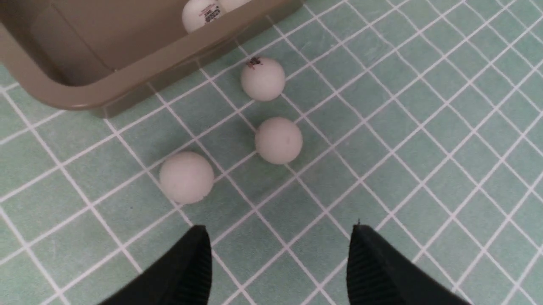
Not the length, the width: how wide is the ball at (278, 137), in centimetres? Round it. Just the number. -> 4
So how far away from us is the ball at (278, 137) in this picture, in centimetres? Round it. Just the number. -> 30
